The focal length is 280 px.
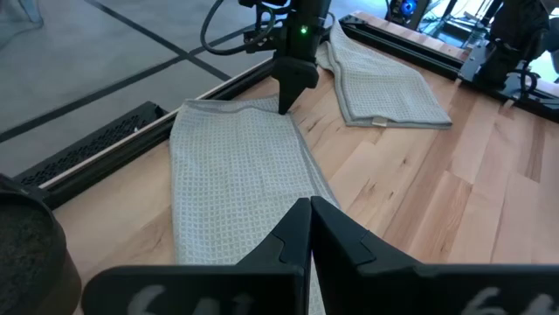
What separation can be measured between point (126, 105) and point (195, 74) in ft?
1.714

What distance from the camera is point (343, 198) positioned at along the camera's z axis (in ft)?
1.268

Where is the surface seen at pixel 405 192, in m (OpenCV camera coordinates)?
(0.177, 0.047, 0.404)

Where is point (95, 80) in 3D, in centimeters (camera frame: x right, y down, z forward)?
(-123.9, -53.2, 186.0)

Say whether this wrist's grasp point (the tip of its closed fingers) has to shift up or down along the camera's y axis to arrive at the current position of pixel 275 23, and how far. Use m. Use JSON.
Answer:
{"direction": "up", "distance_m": 0.217}

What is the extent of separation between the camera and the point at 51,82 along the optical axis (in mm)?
1797

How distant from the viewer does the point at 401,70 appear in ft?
2.036

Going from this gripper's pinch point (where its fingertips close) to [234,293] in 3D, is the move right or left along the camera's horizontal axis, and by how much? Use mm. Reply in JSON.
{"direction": "left", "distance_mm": 16}

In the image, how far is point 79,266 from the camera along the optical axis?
0.293 m

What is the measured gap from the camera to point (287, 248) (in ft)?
0.214

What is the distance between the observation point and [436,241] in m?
0.358

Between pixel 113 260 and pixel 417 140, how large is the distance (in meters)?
0.474

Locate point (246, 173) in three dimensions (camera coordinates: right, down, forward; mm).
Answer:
(-50, 19, 395)

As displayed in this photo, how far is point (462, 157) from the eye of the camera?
0.470 meters

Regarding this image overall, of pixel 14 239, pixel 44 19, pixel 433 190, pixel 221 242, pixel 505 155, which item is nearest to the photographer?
pixel 14 239

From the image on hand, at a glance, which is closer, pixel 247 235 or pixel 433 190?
pixel 247 235

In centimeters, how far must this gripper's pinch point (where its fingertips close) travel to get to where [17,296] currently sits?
23.7

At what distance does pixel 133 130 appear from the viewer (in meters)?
0.789

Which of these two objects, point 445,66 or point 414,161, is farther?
point 445,66

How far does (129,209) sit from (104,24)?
8.838ft

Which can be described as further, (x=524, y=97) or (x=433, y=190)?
(x=524, y=97)

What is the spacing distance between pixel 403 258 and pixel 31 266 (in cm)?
27.5

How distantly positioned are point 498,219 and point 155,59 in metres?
2.268

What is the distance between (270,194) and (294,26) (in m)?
0.239

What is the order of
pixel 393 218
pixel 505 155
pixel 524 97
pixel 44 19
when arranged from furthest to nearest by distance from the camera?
1. pixel 44 19
2. pixel 524 97
3. pixel 505 155
4. pixel 393 218

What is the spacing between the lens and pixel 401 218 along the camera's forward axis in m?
0.375

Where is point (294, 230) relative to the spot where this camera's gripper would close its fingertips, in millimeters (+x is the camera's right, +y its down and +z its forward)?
(-7, 0, -34)
